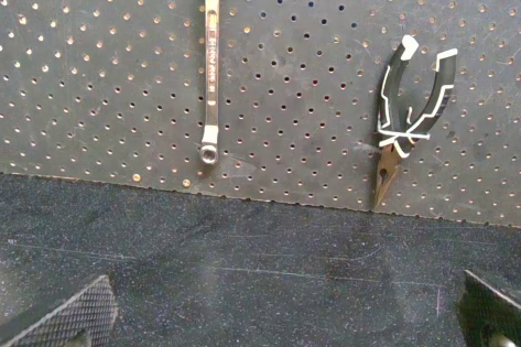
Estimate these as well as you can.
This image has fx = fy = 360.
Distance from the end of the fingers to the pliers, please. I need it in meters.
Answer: 0.262 meters
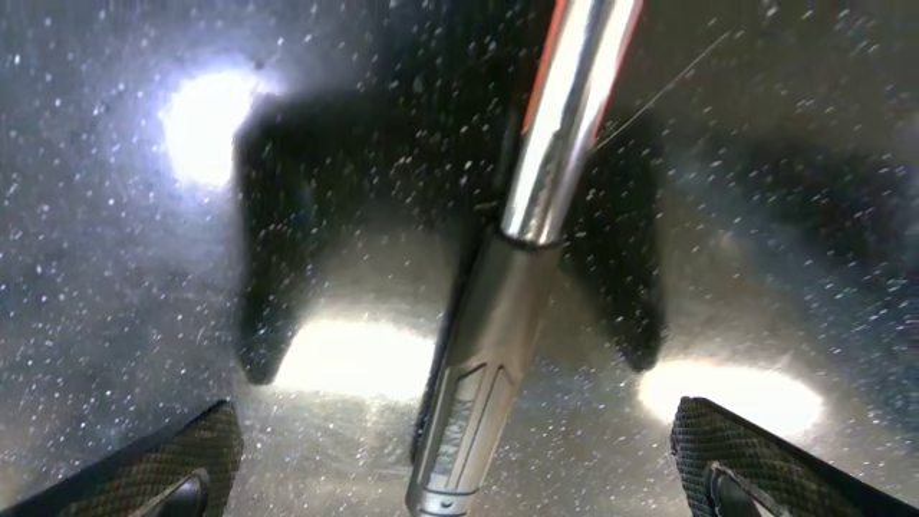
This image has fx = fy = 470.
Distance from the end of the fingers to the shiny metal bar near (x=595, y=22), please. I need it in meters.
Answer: 0.075 meters
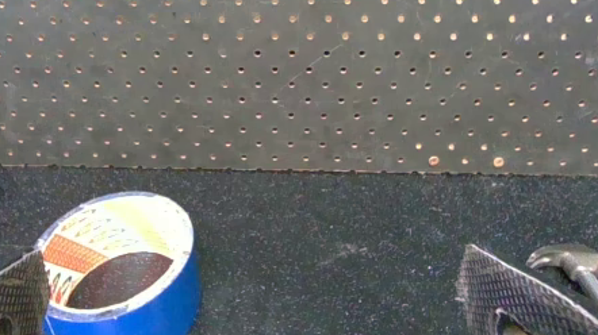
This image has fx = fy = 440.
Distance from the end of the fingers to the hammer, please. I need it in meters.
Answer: 0.263 meters
